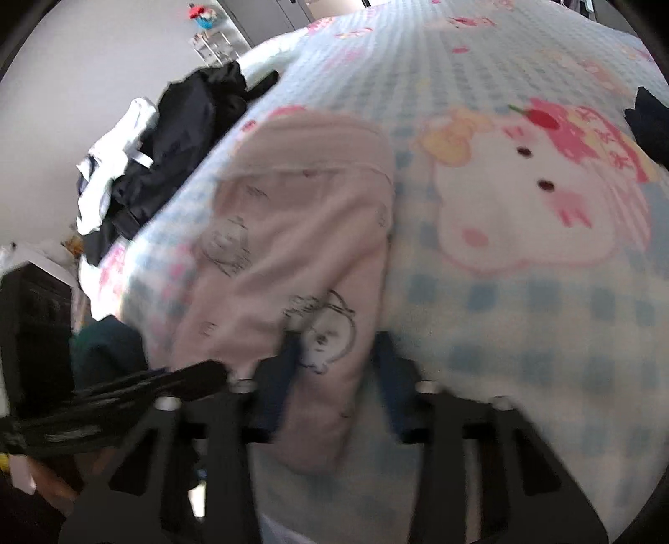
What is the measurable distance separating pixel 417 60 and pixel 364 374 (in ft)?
2.00

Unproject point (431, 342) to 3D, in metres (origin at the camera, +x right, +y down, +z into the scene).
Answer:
(0.048, 0.033, 0.116)

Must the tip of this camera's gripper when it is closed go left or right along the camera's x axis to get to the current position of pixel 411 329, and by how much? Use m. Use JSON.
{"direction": "right", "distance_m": 0.039}

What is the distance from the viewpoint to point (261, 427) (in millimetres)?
63

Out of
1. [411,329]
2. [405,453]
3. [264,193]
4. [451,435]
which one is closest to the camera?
[451,435]

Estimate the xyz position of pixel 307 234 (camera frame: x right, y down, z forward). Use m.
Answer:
(-0.015, -0.024, 0.153)

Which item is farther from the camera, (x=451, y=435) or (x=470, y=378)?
(x=470, y=378)

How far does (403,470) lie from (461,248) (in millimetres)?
121

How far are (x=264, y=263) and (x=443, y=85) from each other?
0.35 metres

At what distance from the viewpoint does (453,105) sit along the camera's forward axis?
0.752ft

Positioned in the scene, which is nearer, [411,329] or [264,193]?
[411,329]

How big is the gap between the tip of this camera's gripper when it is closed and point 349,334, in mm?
12

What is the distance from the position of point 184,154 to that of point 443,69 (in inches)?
19.86

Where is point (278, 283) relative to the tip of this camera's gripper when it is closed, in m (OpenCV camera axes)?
(-0.033, -0.031, 0.022)

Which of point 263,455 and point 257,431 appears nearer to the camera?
point 257,431

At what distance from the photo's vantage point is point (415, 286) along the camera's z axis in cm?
13.6

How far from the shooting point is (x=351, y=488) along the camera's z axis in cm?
9.1

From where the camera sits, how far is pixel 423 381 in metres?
0.08

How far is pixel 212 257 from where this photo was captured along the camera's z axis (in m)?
0.19

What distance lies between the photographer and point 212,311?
168 mm

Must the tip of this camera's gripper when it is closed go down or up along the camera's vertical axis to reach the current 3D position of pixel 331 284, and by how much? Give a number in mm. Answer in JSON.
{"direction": "up", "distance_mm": 31}

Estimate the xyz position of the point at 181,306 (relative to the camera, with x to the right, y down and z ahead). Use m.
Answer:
(-0.152, 0.032, 0.226)

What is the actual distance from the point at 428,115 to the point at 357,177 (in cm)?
16.1

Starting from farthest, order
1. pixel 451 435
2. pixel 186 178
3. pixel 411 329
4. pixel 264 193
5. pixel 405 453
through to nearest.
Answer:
pixel 186 178 > pixel 264 193 > pixel 411 329 > pixel 405 453 > pixel 451 435

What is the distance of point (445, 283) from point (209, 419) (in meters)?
0.12

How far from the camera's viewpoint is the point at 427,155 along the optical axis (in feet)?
0.64

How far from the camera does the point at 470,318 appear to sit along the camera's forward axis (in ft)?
0.37
